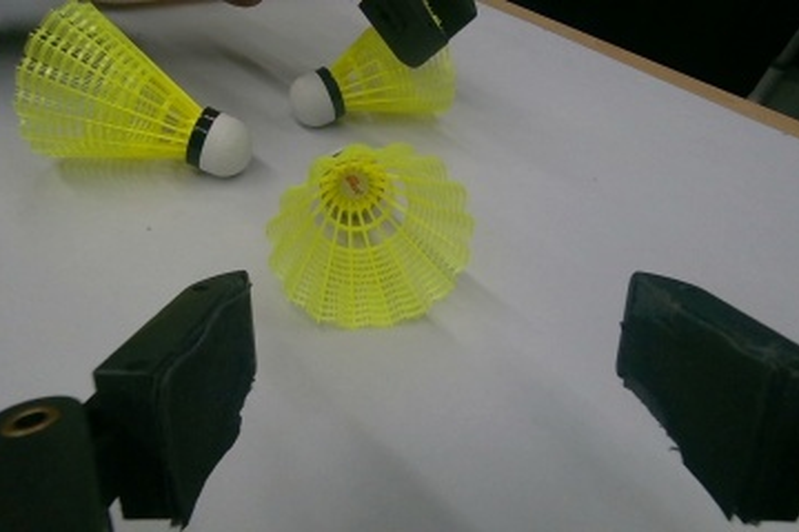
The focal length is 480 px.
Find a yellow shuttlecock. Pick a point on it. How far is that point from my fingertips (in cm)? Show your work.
Where the fingertips would meet: at (432, 293), depth ≈ 11.2 cm
Yellow shuttlecock: at (369, 229), depth ≈ 19.4 cm
Ahead = object depth - fingertip depth = 19.4 - 11.2 = 8.2 cm
Right of the fingertips ≈ -1.9 cm
Down from the fingertips ≈ -2.1 cm
Total distance = sqrt(ahead^2 + right^2 + down^2) = sqrt(8.2^2 + (-1.9)^2 + (-2.1)^2) = 8.7 cm
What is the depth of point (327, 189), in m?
0.190
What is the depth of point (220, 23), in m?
0.342
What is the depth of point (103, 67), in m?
0.185
